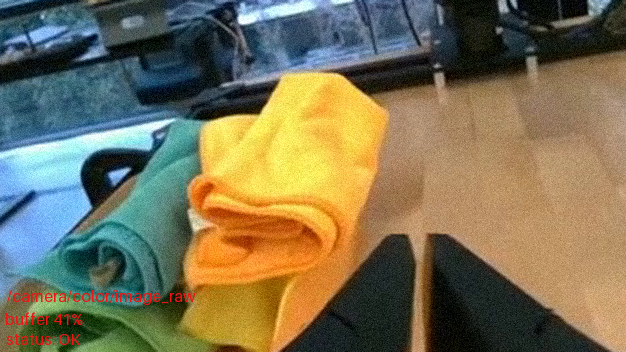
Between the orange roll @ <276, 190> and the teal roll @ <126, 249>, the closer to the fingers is the orange roll.
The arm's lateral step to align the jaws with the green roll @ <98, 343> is 16.2 cm to the left.
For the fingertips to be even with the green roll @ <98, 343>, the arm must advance 18.9 cm.
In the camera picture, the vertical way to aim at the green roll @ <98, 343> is down.
